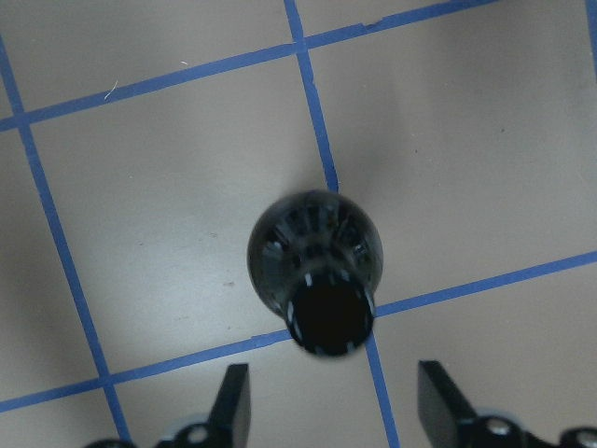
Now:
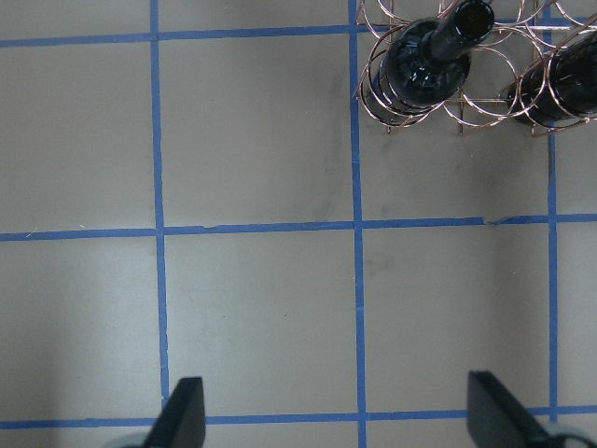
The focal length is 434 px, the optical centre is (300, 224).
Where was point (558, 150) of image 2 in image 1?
out of view
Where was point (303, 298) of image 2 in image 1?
[525, 99]
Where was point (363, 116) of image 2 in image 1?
out of view
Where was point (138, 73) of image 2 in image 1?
out of view
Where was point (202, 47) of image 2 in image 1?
out of view
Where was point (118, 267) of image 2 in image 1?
[251, 113]
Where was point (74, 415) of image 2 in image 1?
[234, 337]
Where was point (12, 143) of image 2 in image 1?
out of view
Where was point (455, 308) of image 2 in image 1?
out of view
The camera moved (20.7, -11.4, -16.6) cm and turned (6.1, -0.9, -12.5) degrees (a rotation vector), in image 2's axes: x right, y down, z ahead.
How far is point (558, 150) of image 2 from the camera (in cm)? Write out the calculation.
In image 1: out of view, so can't triangulate
Depth: about 53.0 cm
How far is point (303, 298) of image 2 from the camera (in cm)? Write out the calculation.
In image 1: (525, 99)
Lens distortion: small
With the camera's turn undone = (525, 99) rotated by (-6.1, 0.9, 12.5) degrees = (546, 198)
Parallax in x = 546 - 303 = 243 px
Pixels from centre = 546 - 300 = 246 px
Depth = (focal length * move right - pixels from centre * move ahead) / parallax = (434 * 20.7 - 246 * (-16.6)) / 243 = (8983.8 - (-4083.6)) / 243 = 13067.4 / 243 = 53.8 cm
